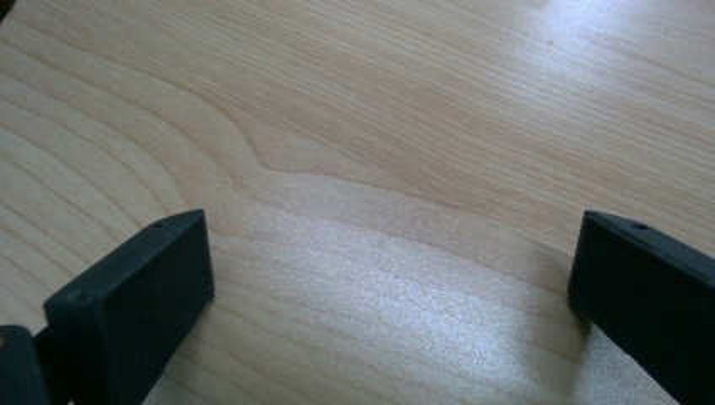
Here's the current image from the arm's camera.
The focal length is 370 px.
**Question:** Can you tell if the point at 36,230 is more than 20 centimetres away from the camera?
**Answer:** No.

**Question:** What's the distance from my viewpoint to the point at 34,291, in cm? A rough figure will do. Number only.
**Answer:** 10

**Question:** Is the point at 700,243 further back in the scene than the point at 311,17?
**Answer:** No.

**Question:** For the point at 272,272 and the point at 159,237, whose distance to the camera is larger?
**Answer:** point at 272,272

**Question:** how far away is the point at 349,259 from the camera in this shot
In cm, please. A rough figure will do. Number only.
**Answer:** 10

